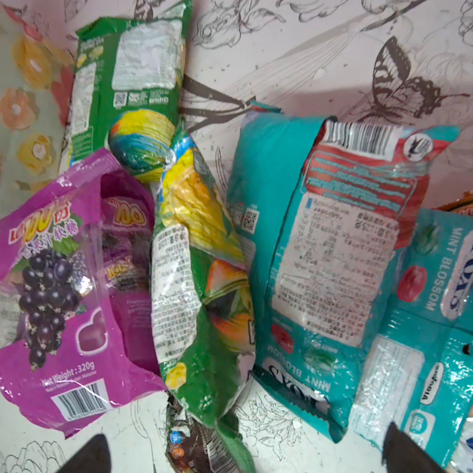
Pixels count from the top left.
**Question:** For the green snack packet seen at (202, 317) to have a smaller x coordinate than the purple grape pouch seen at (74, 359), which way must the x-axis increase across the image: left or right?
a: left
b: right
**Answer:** a

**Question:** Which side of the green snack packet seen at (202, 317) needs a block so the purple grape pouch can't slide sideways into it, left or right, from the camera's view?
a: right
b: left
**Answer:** b

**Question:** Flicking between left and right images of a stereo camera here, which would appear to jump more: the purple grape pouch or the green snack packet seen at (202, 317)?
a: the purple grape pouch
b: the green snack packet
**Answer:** b

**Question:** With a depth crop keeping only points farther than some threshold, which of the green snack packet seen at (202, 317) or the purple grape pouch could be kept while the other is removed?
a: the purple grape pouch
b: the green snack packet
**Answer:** a

